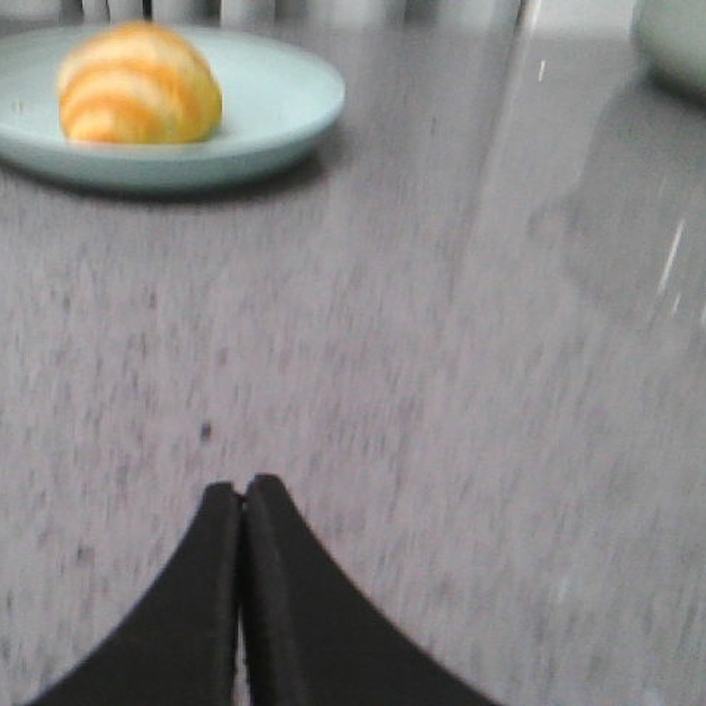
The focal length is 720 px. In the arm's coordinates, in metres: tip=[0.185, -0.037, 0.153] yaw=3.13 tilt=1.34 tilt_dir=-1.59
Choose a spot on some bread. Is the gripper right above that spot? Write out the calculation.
Bread: at (133, 84)
Where the gripper would land: (249, 700)
Gap right in the image ≈ -0.047 m
Gap up in the image ≈ 0.263 m
Image right, in the arm's axes = (cos(yaw), sin(yaw)) = (cos(3.13), sin(3.13)) = (-1.000, 0.012)
Image up, in the arm's axes = (-sin(yaw), cos(yaw)) = (-0.012, -1.000)
Move = gap right × image right + gap up × image up = -0.047 × (-1.000, 0.012) + 0.263 × (-0.012, -1.000) = (0.044, -0.264) m
New position = tip + move = (0.185, -0.037) + (0.044, -0.264) = (0.229, -0.301) m
Length of the move = √(0.044² + (-0.264)²) = 0.268 m
Lined up (within 0.02 m)? 0.268 ≥ 0.02, so no
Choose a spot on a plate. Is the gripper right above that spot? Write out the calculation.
Plate: at (283, 94)
Where the gripper would land: (249, 700)
Gap right in the image ≈ 0.029 m
Gap up in the image ≈ 0.352 m
Image right, in the arm's axes = (cos(yaw), sin(yaw)) = (cos(3.13), sin(3.13)) = (-1.000, 0.012)
Image up, in the arm's axes = (-sin(yaw), cos(yaw)) = (-0.012, -1.000)
Move = gap right × image right + gap up × image up = 0.029 × (-1.000, 0.012) + 0.352 × (-0.012, -1.000) = (-0.033, -0.352) m
New position = tip + move = (0.185, -0.037) + (-0.033, -0.352) = (0.152, -0.389) m
Length of the move = √((-0.033)² + (-0.352)²) = 0.354 m
Lined up (within 0.02 m)? 0.354 ≥ 0.02, so no
